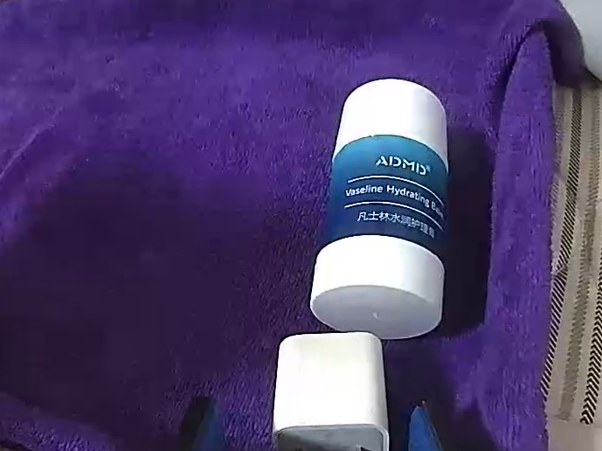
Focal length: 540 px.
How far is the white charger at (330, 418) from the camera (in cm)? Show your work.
True size ~ 2.6 cm
Edges: (273, 419), (386, 418)
Size in pixels = sqrt((386 - 273)**2 + (419 - 418)**2) = 113 px
Distance = focal length * true size / size in pixels = 540 * 2.6 / 113 = 12.4 cm
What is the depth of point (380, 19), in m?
0.208
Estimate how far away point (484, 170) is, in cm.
18.1
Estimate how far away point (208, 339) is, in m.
0.166
